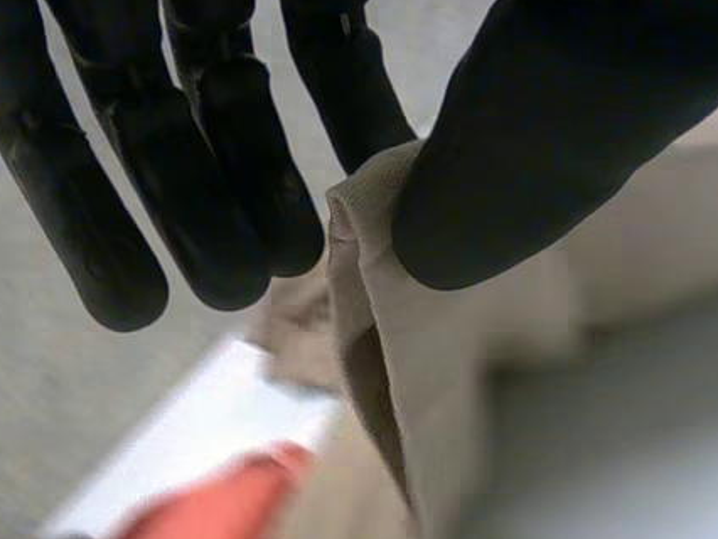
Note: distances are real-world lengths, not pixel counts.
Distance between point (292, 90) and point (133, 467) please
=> 0.442 metres
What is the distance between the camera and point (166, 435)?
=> 0.589 metres
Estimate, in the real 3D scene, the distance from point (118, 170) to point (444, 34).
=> 0.442 metres
